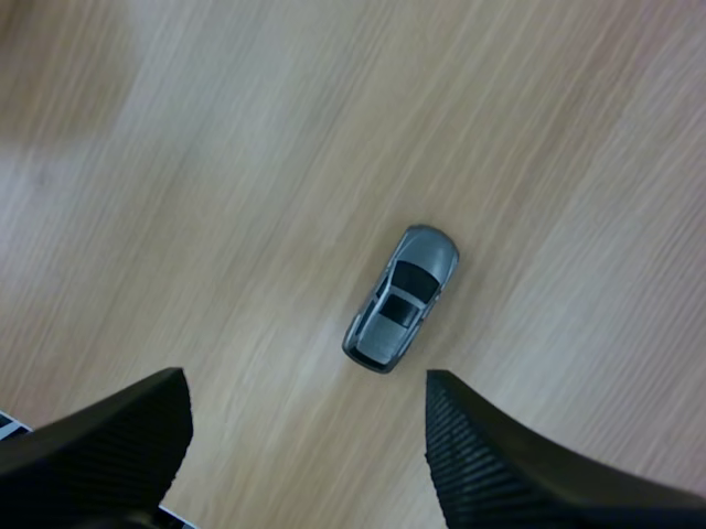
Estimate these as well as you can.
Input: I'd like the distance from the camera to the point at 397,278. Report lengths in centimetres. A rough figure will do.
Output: About 18 cm.
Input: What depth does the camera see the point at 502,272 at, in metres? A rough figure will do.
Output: About 0.19 m.
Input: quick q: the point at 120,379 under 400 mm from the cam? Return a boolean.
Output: True
